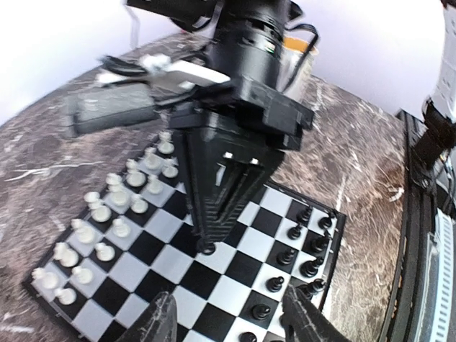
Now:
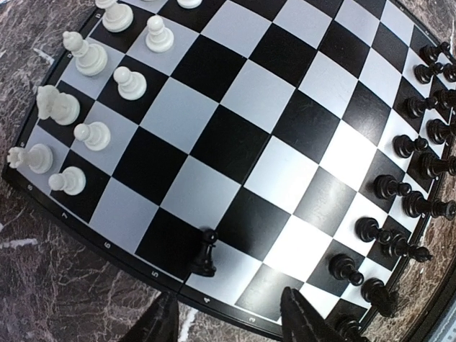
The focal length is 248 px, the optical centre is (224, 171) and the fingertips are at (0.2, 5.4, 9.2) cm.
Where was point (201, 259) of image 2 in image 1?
out of view
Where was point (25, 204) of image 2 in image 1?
[31, 305]
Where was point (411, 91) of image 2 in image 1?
[283, 247]
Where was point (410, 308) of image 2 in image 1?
out of view
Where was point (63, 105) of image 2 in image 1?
[69, 255]
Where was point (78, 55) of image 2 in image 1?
[78, 231]
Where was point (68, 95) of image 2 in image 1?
[73, 250]
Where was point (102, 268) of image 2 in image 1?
out of view
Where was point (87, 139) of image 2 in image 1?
[79, 276]
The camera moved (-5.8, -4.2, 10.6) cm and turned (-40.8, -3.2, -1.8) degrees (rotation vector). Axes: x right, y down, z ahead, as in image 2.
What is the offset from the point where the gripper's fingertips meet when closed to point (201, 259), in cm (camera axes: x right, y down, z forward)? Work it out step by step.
Same point in image 1: out of view, so can't triangulate
Estimated depth ≈ 11.9 cm
Right of the camera ≈ -1.2 cm
Down from the camera ≈ 4.4 cm
Offset = (right, down, depth) - fingertips = (-1.2, 4.4, 11.9) - (0.2, 5.4, 9.2) = (-1.4, -1.0, 2.7) cm
If I closed now, would that point be between the fingertips? no
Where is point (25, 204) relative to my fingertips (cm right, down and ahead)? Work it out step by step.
Same point in image 1: (31, 305)
Lens distortion: too large to triangulate
Estimated depth ≈ 13.7 cm
Right of the camera ≈ -14.3 cm
Down from the camera ≈ 2.3 cm
Offset = (right, down, depth) - fingertips = (-14.3, 2.3, 13.7) - (0.2, 5.4, 9.2) = (-14.5, -3.1, 4.5) cm
If I closed now, would that point be between the fingertips? no
